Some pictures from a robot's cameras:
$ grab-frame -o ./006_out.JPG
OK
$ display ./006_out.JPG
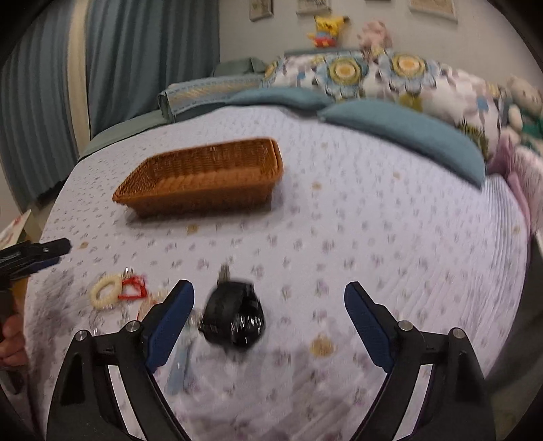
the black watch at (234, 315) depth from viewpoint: 13.1 cm
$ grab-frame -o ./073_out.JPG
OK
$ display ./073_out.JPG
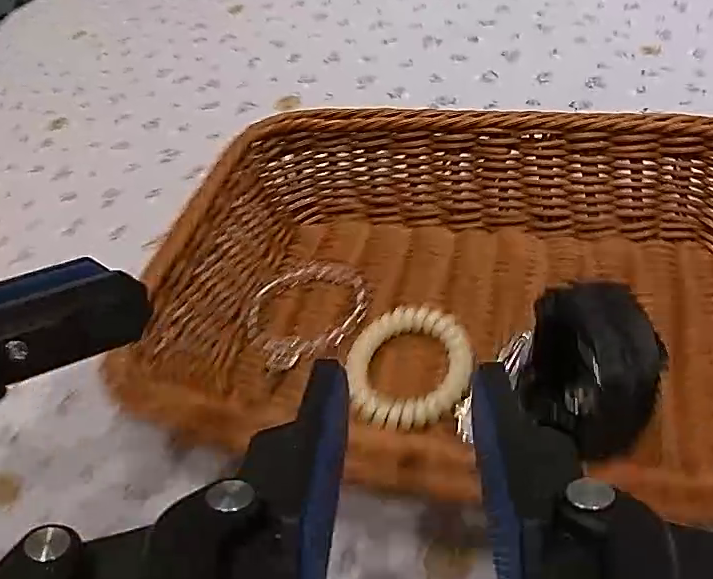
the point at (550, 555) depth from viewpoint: 7.3 cm
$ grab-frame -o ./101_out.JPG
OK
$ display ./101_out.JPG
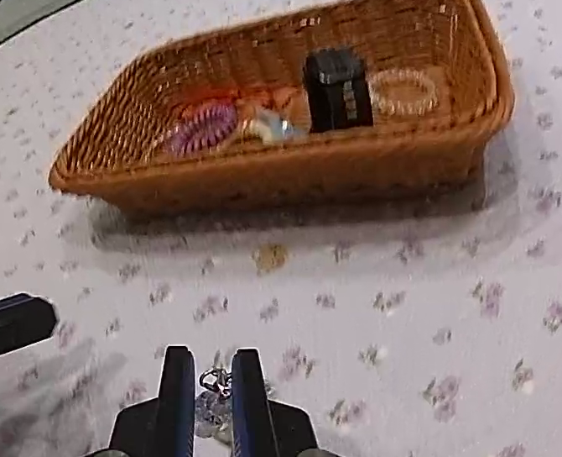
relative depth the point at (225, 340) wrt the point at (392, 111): -7.7 cm
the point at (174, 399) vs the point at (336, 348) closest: the point at (174, 399)
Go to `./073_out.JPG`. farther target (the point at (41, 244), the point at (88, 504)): the point at (41, 244)
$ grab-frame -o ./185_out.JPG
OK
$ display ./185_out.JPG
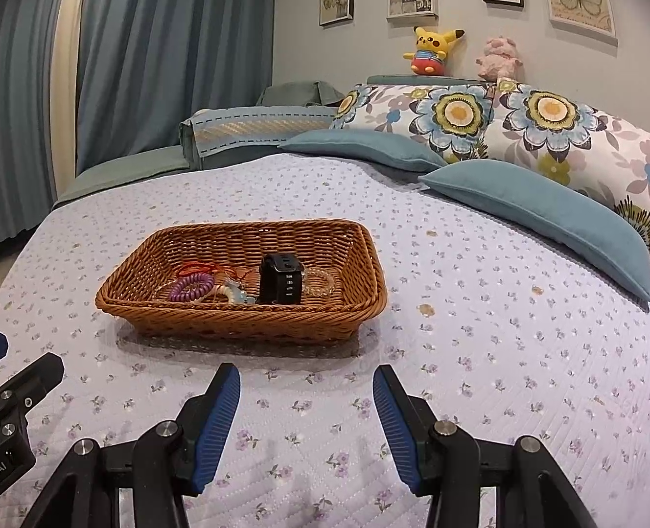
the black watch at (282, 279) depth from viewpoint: 24.9 cm
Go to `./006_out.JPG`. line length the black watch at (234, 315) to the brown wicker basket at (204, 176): 33.7 cm
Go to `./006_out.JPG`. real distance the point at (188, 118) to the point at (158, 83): 131.2 cm
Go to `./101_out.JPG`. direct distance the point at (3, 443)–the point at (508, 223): 28.9 cm
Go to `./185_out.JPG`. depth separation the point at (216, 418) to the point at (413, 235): 45.2 cm
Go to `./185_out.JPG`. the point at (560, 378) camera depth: 22.9 cm
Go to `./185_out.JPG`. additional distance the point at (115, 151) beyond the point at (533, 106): 107.4 cm
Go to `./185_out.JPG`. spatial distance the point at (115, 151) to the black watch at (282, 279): 226.6 cm
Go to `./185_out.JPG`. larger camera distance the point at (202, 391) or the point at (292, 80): the point at (292, 80)
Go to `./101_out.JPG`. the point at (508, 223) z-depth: 25.0 cm
